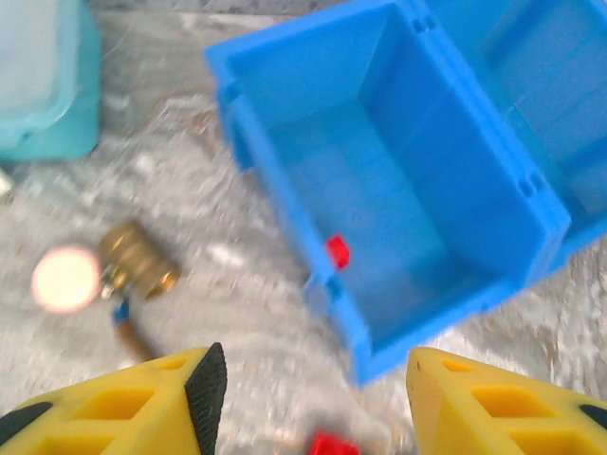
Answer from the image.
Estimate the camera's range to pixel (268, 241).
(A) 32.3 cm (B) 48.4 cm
A

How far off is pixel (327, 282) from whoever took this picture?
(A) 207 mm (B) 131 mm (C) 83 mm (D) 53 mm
A

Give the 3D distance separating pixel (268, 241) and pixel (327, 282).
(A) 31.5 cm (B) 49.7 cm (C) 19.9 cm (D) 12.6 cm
D

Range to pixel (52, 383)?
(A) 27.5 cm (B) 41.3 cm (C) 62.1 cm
A

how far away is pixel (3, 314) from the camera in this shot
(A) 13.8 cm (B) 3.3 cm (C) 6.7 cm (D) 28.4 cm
D

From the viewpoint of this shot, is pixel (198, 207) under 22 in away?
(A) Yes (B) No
A

